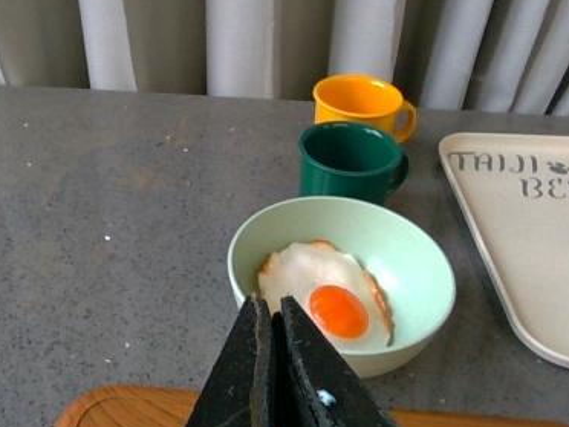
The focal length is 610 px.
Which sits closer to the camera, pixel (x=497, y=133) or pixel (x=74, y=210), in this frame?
When pixel (x=497, y=133) and pixel (x=74, y=210) are compared by distance to the camera, the closer is pixel (x=74, y=210).

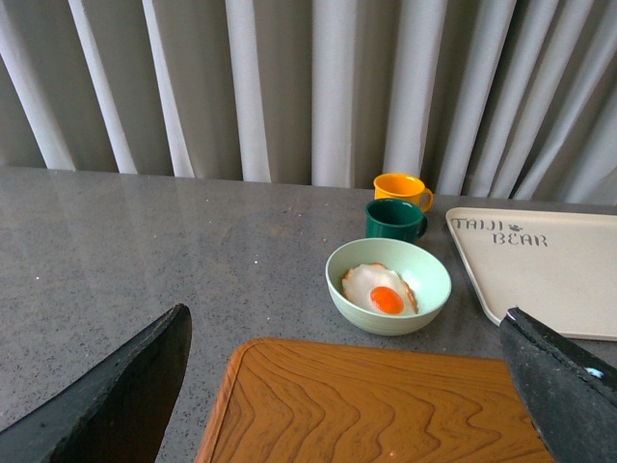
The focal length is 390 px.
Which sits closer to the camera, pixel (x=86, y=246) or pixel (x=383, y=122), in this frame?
When pixel (x=86, y=246) and pixel (x=383, y=122) are compared by distance to the camera, the closer is pixel (x=86, y=246).

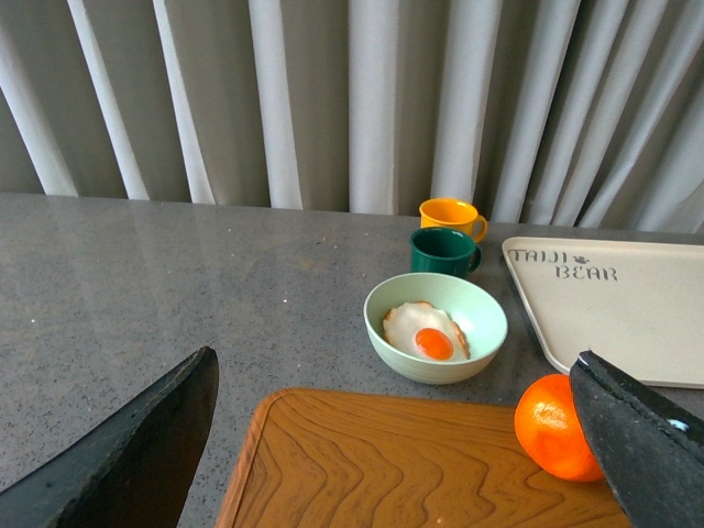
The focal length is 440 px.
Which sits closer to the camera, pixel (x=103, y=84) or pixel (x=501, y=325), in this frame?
When pixel (x=103, y=84) and pixel (x=501, y=325) are compared by distance to the camera, the closer is pixel (x=501, y=325).

